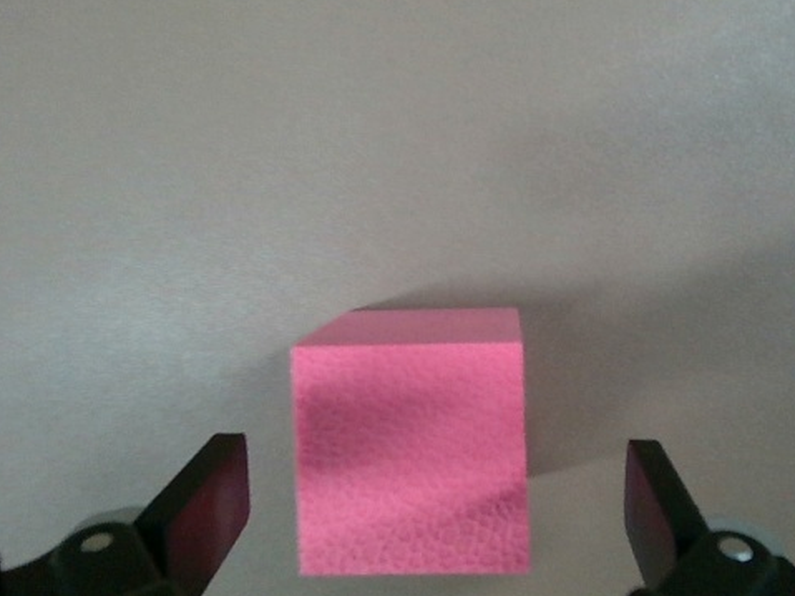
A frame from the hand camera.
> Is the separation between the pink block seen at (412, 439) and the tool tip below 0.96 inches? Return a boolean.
True
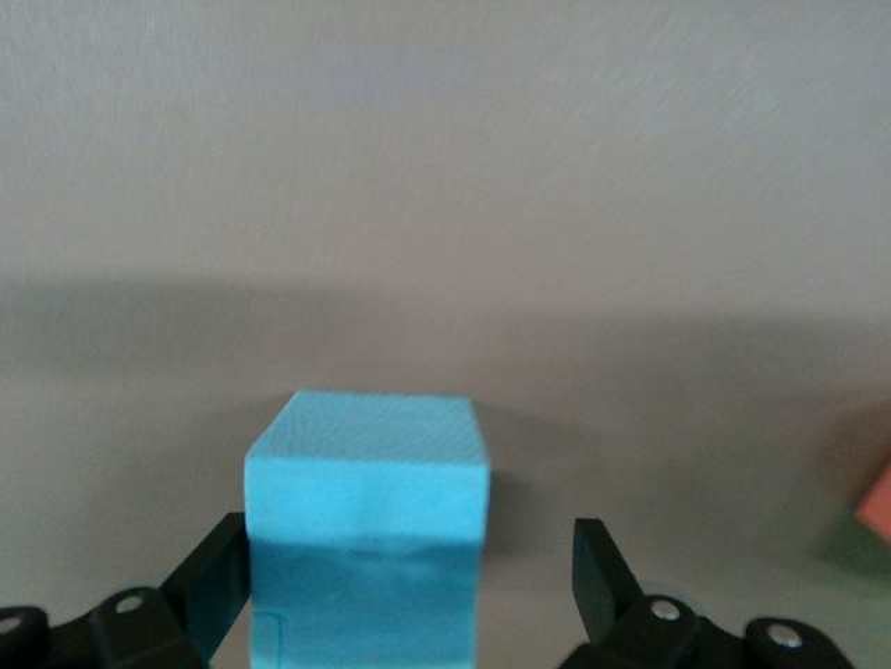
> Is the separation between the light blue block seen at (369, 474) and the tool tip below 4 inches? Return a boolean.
True
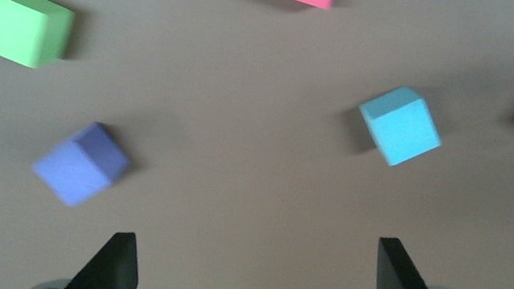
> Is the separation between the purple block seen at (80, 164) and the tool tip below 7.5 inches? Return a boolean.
False
